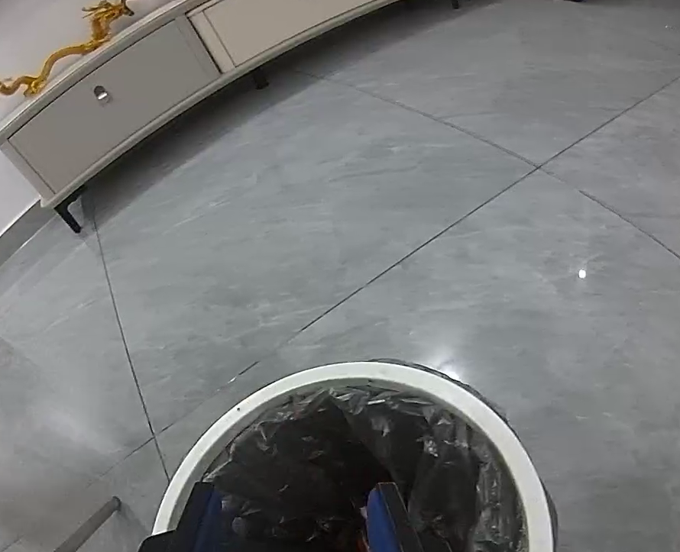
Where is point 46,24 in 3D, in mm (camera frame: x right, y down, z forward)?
(-866, -858, 1126)

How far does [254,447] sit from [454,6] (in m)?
1.76

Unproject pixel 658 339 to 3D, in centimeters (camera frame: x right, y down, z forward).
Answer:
(41.7, 5.7, 50.9)

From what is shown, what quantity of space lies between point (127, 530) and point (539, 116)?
108.1 cm

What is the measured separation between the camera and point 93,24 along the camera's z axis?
1.14 m

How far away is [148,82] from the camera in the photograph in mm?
1175

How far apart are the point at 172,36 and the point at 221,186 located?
0.50 metres

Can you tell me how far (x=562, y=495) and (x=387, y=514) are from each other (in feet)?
1.44

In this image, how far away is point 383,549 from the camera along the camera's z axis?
8.9 centimetres

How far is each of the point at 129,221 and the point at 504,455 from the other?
3.792ft

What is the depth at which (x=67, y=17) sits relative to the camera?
3.770 feet

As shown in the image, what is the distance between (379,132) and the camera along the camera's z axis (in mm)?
1031

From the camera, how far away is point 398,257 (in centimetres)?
74.4

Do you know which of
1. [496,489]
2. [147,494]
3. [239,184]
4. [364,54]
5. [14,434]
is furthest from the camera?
[364,54]

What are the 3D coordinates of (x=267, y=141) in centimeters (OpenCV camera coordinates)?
(-17.8, -35.1, 117.3)

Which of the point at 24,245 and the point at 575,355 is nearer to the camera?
the point at 575,355

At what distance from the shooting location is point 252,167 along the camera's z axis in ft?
3.62

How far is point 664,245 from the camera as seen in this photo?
60.2cm

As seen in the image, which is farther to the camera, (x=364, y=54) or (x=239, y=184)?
(x=364, y=54)

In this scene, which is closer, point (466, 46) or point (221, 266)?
point (221, 266)

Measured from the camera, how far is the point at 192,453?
0.972ft

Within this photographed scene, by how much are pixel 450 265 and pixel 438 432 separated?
464 millimetres

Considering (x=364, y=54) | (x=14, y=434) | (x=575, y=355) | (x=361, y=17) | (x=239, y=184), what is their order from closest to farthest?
(x=575, y=355)
(x=14, y=434)
(x=239, y=184)
(x=364, y=54)
(x=361, y=17)
